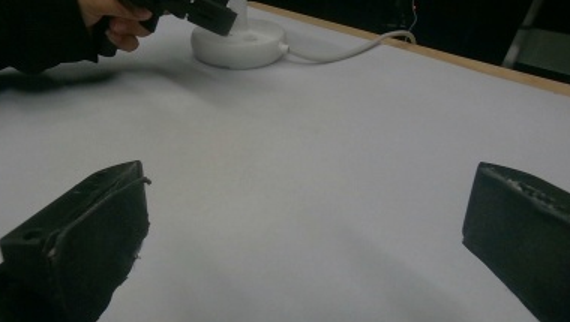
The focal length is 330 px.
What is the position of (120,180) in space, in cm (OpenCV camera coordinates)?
(-3.9, 0.5, 7.5)

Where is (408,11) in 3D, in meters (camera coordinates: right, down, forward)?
(0.584, -0.711, 1.552)

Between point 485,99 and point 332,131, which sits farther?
point 485,99

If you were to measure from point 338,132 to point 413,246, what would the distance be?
0.120m

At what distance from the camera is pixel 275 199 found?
8.44 inches

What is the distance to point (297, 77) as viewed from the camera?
0.364m

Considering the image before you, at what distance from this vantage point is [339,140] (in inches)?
10.68

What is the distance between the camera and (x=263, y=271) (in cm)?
17.2

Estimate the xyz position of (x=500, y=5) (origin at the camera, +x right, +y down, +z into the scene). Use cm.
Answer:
(98.5, -71.6, 151.9)

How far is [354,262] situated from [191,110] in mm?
201

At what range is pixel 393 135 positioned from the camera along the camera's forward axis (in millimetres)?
280

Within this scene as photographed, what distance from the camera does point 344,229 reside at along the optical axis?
0.646 ft

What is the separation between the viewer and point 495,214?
75 mm

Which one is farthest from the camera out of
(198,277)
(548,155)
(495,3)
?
(495,3)

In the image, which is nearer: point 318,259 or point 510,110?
point 318,259

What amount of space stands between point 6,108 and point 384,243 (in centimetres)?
34.4

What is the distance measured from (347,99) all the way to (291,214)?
0.166 m

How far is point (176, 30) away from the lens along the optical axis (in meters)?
0.474

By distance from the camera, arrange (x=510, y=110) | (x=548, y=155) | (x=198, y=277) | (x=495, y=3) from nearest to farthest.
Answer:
(x=198, y=277), (x=548, y=155), (x=510, y=110), (x=495, y=3)

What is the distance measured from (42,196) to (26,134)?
0.091 m

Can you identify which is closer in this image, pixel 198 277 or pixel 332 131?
pixel 198 277

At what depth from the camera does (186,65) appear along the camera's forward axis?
1.244ft

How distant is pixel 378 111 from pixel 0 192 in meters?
0.304
